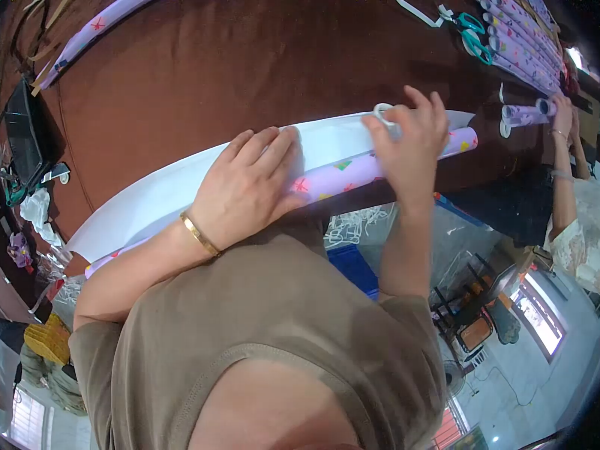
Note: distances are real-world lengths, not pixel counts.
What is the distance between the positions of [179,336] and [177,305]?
29mm

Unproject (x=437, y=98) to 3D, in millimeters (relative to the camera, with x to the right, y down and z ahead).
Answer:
(181, -160, 224)

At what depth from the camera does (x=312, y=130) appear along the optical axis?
259mm

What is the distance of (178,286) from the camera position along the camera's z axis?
0.603 ft

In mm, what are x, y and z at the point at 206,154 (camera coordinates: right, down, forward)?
(-106, -82, 241)

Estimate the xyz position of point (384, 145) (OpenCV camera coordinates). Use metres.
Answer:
(0.098, -0.090, 0.238)

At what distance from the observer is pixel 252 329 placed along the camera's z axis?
163 millimetres

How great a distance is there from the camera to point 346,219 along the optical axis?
4.258 ft

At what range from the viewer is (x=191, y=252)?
0.205 metres

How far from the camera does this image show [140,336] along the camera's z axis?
145 mm

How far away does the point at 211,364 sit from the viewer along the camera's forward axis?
143 mm

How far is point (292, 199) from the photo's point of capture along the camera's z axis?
25.8cm

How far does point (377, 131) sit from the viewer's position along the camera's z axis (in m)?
0.238

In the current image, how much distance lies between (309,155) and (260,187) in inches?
3.74
